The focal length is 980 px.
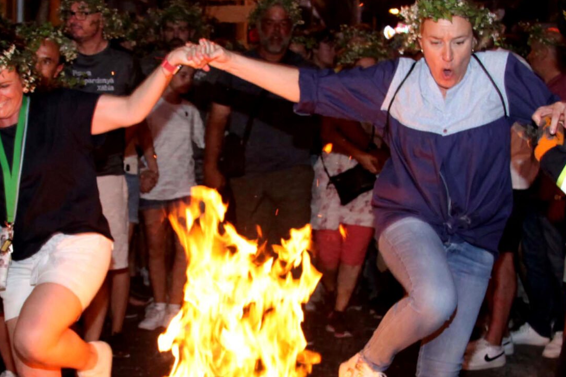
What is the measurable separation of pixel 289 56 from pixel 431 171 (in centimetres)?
399

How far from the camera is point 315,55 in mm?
11235

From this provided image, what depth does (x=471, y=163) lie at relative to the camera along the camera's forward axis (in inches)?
191

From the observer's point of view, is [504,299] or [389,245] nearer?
[389,245]

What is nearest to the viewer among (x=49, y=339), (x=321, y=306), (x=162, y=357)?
(x=49, y=339)

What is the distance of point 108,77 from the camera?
7540 millimetres

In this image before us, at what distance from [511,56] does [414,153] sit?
726mm

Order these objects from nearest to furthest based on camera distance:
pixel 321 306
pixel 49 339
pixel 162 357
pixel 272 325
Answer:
pixel 49 339, pixel 272 325, pixel 162 357, pixel 321 306

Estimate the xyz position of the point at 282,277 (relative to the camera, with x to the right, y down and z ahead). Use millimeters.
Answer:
(-9, 593, 6598)

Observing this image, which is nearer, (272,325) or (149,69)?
(272,325)

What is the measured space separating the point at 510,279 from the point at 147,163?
2.95 meters

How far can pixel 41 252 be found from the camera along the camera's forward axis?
4638mm

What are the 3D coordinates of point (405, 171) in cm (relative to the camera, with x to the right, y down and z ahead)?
(61, -8, 499)

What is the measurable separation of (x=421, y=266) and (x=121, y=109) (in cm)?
164

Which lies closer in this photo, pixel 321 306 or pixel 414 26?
pixel 414 26

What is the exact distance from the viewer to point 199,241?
578cm

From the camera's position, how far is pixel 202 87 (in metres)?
8.48

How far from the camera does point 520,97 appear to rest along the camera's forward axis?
4.99 m

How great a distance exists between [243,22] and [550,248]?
2441 cm

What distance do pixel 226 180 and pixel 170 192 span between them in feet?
1.84

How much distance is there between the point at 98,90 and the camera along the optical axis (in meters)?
7.45

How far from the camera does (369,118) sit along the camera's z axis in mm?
5080

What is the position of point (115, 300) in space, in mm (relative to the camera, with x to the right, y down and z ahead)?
(-1353, 905, 7802)
